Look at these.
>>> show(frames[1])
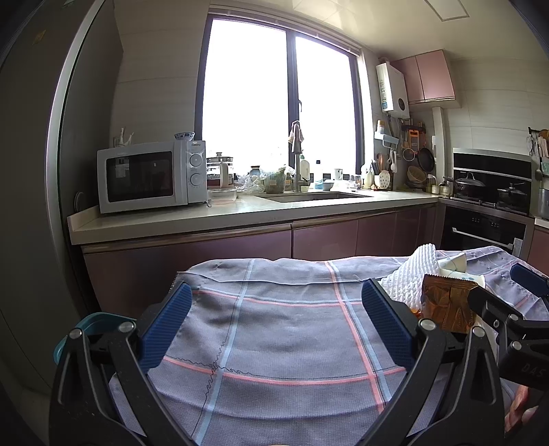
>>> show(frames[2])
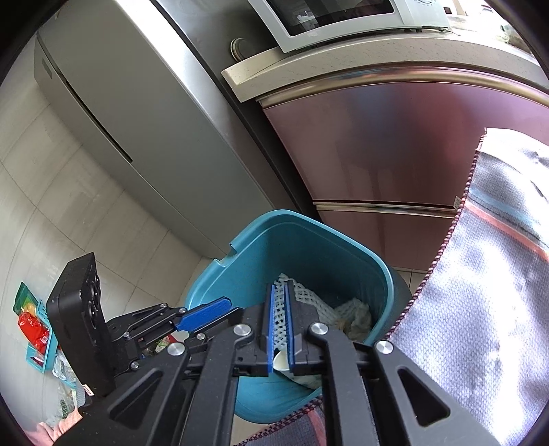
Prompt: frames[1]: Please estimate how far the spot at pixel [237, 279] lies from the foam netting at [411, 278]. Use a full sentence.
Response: The foam netting at [411, 278] lies at a distance from the spot at pixel [237, 279] of about 11.7 inches.

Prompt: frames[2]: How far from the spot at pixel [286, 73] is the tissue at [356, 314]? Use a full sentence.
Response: In the real scene, the tissue at [356, 314] and the spot at pixel [286, 73] are separated by 15.6 inches, point to point.

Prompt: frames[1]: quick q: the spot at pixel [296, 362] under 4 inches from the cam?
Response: no

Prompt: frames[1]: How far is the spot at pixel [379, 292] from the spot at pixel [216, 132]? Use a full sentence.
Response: Going straight from the spot at pixel [379, 292] to the spot at pixel [216, 132] covers 52.9 inches.

